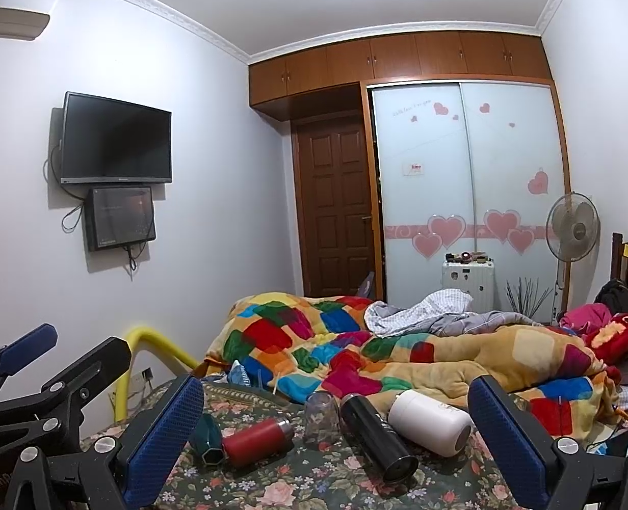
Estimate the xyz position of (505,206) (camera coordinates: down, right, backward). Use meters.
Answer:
(-0.397, 1.398, -1.999)

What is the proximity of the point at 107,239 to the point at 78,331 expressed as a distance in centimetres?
44.4

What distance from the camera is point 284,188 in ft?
10.64

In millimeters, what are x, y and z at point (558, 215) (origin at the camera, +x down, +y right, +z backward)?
(-280, 1416, -1431)

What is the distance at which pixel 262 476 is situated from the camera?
1.408 ft

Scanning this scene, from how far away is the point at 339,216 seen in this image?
3130 mm

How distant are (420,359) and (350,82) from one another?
2.21 meters

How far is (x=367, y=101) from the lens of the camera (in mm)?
2256

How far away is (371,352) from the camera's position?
1.02m

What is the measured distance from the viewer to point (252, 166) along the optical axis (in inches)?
105.32

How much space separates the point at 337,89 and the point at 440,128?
0.91m

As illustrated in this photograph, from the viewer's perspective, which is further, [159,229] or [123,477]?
[159,229]

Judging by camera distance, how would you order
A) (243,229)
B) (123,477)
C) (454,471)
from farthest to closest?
(243,229)
(454,471)
(123,477)

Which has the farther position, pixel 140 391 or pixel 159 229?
pixel 159 229

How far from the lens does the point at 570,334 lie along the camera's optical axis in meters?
0.76

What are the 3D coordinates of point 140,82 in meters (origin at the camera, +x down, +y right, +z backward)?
(-1.036, -1.017, -1.445)

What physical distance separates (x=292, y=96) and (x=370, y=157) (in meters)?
0.91

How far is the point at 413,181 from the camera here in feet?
7.40

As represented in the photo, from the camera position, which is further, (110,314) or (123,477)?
(110,314)

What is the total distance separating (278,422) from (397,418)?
0.21 meters

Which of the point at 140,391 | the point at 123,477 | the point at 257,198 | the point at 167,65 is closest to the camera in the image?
the point at 123,477

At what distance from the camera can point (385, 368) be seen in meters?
0.90

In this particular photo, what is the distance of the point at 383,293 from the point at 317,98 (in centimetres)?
180.1
